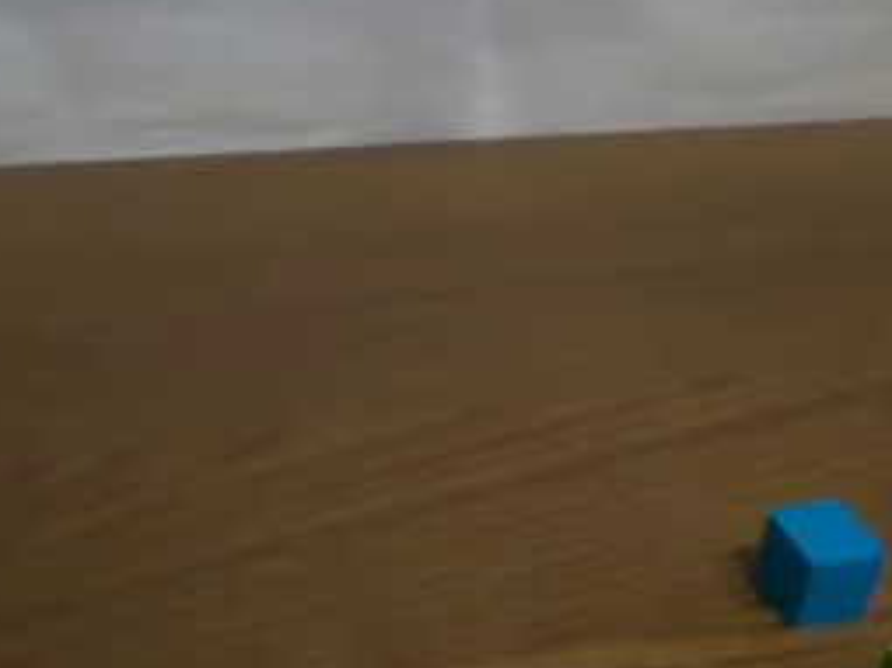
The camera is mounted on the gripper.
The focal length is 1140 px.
[request] Give your best guess for how wide the blue cube at <823, 550> is. No need to be exact. Reply in plain English.
[reply] In reality, the blue cube at <823, 550> is 4 centimeters wide.
[request] Find the depth of the blue cube at <823, 550>. No need to be exact. Reply in plain English.
[reply] The camera sees the blue cube at <823, 550> at a depth of 35 centimeters.
